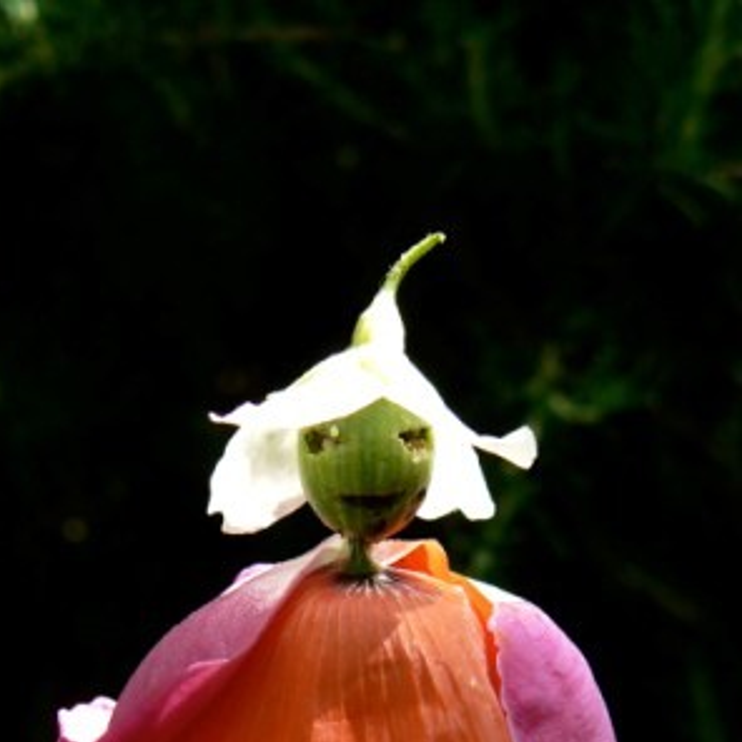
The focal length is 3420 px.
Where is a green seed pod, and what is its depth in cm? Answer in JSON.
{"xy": [367, 470], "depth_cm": 31.6}
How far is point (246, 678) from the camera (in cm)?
31.6
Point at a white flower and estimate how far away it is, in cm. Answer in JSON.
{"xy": [342, 394], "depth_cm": 31.2}
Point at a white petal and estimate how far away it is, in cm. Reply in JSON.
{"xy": [256, 480], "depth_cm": 33.0}
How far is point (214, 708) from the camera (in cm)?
31.7
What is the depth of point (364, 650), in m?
0.311
